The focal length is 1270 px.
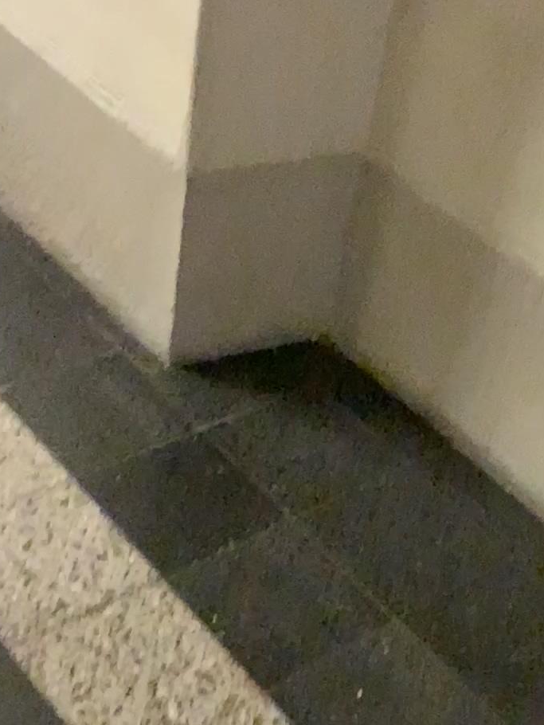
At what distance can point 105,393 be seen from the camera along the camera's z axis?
175 cm

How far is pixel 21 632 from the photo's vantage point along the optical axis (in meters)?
1.40

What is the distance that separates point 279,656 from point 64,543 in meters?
0.30

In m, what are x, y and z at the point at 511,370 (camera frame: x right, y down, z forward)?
(0.31, 0.01, 1.65)

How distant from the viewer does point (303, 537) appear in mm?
1578

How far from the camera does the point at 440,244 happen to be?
169cm

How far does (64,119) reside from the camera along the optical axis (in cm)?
188

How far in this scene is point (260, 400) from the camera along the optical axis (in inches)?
70.3

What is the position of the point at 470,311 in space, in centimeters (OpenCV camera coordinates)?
(26, -7, 168)

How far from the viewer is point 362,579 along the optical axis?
60.3 inches

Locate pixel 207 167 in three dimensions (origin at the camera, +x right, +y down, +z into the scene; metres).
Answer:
(-0.08, -0.25, 1.65)

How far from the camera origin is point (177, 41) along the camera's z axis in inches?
61.2

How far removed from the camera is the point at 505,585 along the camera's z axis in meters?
1.55
